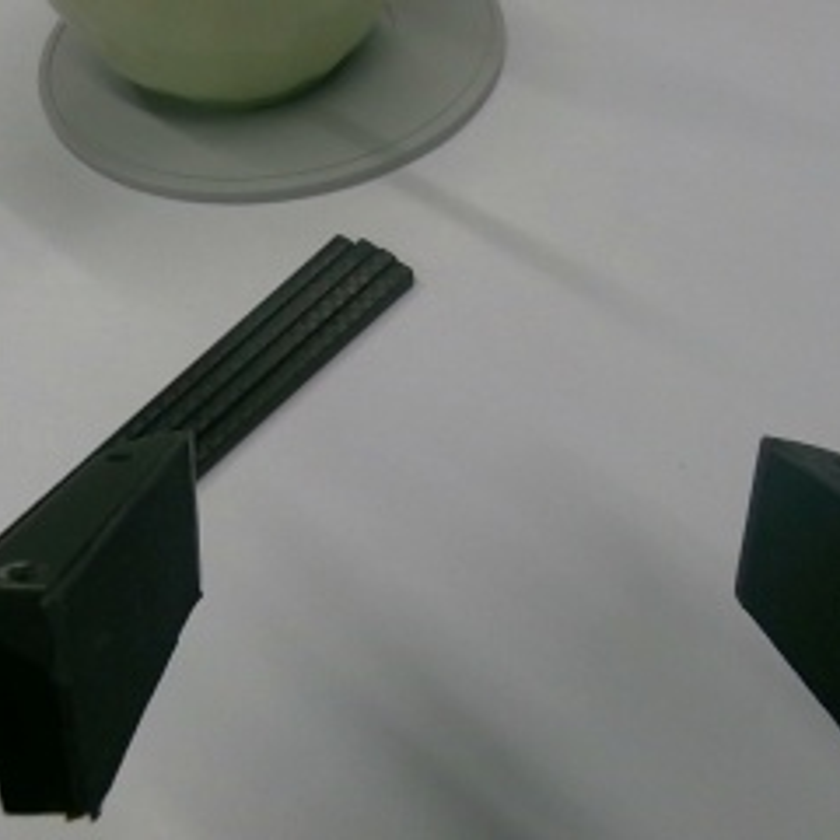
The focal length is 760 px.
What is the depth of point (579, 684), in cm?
15.0
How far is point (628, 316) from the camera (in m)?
0.197
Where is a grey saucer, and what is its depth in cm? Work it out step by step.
Location: (288, 148)
Edge pixels: (49, 122), (493, 89)
Span in the image = sqrt((493 - 49)^2 + (122 - 89)^2) = 445 px
Physical span: about 14.3 cm
Distance = focal length * physical span / span in the image = 760 * 14.3 / 445 = 24.4 cm
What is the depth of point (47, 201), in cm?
22.9
